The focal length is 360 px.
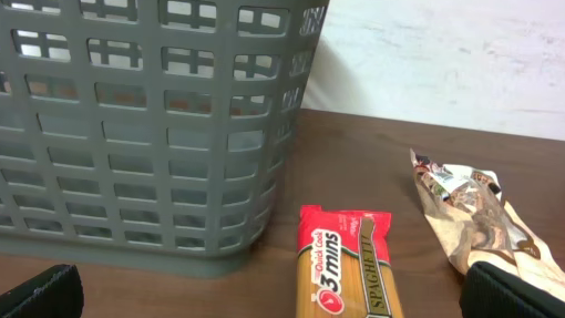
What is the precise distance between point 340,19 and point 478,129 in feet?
1.028

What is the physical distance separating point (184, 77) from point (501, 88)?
1.944 feet

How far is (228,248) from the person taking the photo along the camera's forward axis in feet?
0.886

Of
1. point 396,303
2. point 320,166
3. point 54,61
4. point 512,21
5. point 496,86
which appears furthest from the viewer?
point 496,86

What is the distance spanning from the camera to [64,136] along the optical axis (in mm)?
201

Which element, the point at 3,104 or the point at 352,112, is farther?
the point at 352,112

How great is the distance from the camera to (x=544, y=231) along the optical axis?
411 mm

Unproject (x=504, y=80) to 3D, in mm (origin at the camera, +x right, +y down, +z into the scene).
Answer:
(362, -128, 594)

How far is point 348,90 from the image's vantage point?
61.4 cm

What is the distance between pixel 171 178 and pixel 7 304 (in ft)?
0.499

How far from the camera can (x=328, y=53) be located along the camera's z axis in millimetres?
584

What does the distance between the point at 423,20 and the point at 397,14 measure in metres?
0.042

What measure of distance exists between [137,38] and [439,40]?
52.2cm

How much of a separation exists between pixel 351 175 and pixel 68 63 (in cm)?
35.2

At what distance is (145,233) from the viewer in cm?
25.7

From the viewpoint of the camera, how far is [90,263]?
0.287m

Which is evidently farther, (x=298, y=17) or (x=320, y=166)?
(x=320, y=166)

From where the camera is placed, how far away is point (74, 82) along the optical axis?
0.181 m

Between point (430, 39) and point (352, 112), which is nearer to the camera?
point (430, 39)

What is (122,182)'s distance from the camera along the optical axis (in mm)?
220

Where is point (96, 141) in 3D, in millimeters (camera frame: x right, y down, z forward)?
(-107, -10, 203)

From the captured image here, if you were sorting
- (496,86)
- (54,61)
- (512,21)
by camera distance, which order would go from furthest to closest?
(496,86) → (512,21) → (54,61)

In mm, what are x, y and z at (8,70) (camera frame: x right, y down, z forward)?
(-139, -45, 177)
